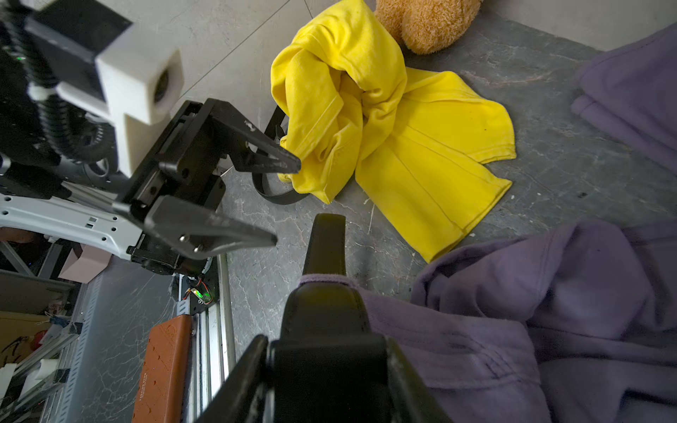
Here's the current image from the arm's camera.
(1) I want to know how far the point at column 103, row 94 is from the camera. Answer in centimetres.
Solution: About 11.4 centimetres.
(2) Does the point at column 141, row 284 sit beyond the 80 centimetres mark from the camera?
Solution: No.
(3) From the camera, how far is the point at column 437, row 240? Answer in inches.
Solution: About 12.6 inches.
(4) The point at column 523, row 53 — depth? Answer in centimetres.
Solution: About 39.2 centimetres.
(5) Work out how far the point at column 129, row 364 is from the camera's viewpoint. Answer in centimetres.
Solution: About 50.5 centimetres.
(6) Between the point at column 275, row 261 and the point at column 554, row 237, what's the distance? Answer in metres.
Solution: About 0.392 metres.
